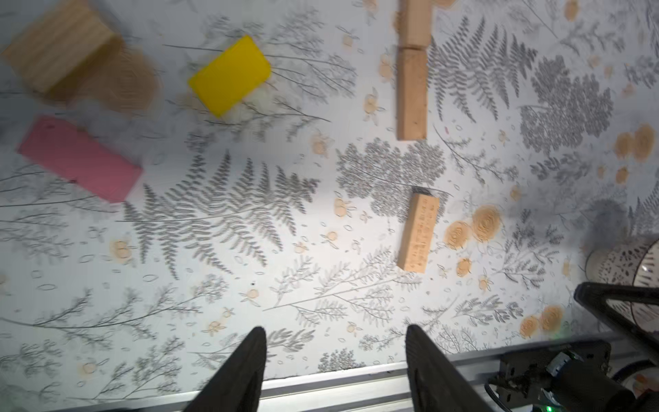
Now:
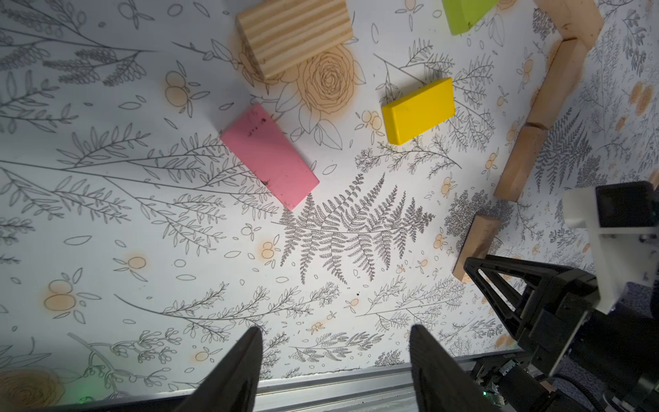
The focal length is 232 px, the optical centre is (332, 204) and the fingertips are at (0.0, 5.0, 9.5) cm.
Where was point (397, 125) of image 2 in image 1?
[204, 96]
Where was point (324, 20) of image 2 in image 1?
[77, 31]
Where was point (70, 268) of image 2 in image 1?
out of view
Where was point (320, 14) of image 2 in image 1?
[72, 28]
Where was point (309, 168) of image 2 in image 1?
[131, 163]
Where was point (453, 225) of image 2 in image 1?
[354, 186]
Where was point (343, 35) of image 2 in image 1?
[102, 36]
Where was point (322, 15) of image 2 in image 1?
[75, 27]
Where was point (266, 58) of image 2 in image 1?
[35, 77]
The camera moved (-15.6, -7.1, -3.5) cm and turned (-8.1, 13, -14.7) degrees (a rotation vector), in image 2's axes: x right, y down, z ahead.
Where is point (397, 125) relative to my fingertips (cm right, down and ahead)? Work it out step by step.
Same point in image 1: (204, 96)
Lens distortion: small
Without the rotation = (204, 96) rotated by (8.1, -13, 14.7) degrees = (154, -16)
Shift in x = 154 − 397 = -243 px
Pixels from centre = 154 − 332 = -178 px
Depth = (focal length × move right − pixels from centre × move ahead) / shift = (232 × (-15.6) − (-178) × (-3.5)) / (-243) = (-3619.2 − 623) / (-243) = -4242.2 / (-243) = 17.5 cm
Right of the camera ≈ 4.8 cm
Down from the camera ≈ -5.6 cm
From the fingertips = (right, down, depth) − fingertips = (4.8, -5.6, 17.5) − (0.0, 5.0, 9.5) = (4.8, -10.6, 8.0) cm
Would the fingertips close on that exact spot? no
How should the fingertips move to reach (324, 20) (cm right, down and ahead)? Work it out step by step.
Same point in image 1: (77, 31)
Lens distortion: small
Without the rotation = (77, 31) rotated by (8.1, -13, 14.7) degrees = (-58, -222)
Shift in x = -58 − 324 = -382 px
Pixels from centre = -58 − 332 = -390 px
Depth = (focal length × move right − pixels from centre × move ahead) / shift = (232 × (-15.6) − (-390) × (-3.5)) / (-382) = (-3619.2 − 1365) / (-382) = -4984.2 / (-382) = 13.0 cm
Right of the camera ≈ -0.5 cm
Down from the camera ≈ -9.7 cm
From the fingertips = (right, down, depth) − fingertips = (-0.5, -9.7, 13.0) − (0.0, 5.0, 9.5) = (-0.5, -14.7, 3.5) cm
Would the fingertips close on that exact spot? no
